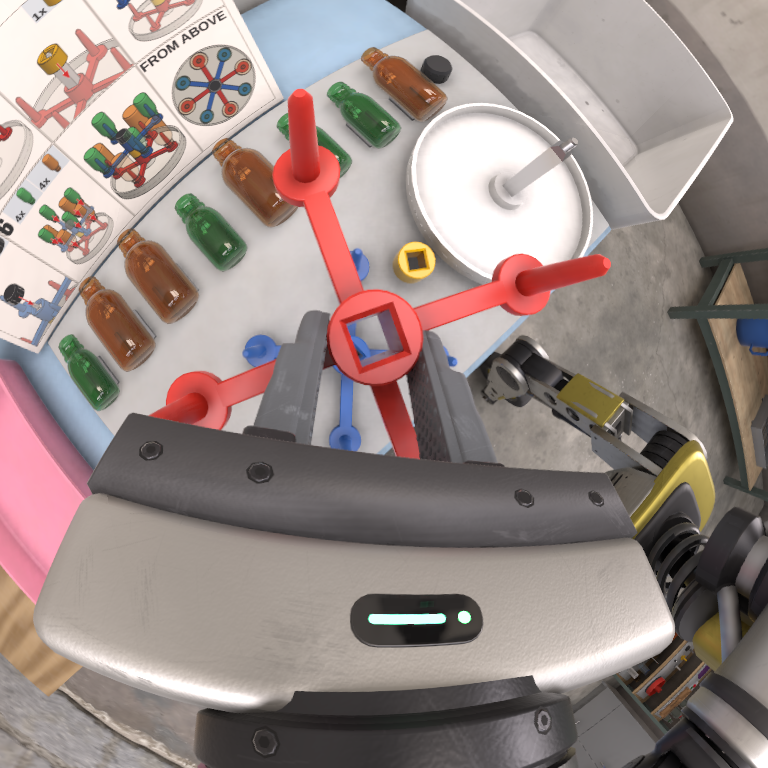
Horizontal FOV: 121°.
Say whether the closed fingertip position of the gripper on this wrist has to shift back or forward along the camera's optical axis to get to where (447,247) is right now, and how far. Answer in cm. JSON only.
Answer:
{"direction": "forward", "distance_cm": 17.1}

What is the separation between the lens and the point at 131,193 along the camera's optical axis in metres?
0.275

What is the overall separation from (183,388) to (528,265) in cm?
17.7

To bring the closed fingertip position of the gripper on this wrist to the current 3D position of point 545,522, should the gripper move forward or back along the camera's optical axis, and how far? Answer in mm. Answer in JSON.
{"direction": "back", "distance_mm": 90}

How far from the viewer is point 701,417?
4.831 ft

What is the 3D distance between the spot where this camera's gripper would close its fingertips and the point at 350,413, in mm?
206

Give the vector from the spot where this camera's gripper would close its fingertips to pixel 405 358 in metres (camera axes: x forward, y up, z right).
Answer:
(-0.017, -0.009, 0.014)

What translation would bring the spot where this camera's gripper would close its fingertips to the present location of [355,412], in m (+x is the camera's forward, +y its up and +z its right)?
(0.208, -0.046, -0.022)

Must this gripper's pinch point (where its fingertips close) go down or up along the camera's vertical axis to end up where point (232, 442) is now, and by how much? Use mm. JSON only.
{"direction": "down", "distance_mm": 29}

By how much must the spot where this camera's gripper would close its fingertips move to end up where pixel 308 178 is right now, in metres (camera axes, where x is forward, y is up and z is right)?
(-0.009, 0.074, -0.028)

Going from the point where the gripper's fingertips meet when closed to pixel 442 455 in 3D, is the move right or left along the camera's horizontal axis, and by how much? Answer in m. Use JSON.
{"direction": "right", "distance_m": 0.022}

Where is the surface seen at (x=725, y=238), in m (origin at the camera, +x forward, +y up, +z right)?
(1.162, 0.748, 1.756)

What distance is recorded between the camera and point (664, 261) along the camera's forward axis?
1315 millimetres

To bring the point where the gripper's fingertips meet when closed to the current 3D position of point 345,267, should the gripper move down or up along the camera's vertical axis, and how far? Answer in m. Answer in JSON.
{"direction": "up", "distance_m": 0.033}

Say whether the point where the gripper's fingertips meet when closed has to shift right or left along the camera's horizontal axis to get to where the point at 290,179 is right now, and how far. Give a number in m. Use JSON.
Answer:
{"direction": "left", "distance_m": 0.037}

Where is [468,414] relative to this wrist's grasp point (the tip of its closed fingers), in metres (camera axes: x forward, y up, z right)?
(-0.045, -0.027, 0.032)

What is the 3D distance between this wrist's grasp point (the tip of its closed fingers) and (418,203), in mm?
226

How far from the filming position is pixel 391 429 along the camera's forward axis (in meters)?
0.165

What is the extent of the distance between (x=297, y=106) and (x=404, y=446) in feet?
0.479

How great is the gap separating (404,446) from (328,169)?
0.444ft
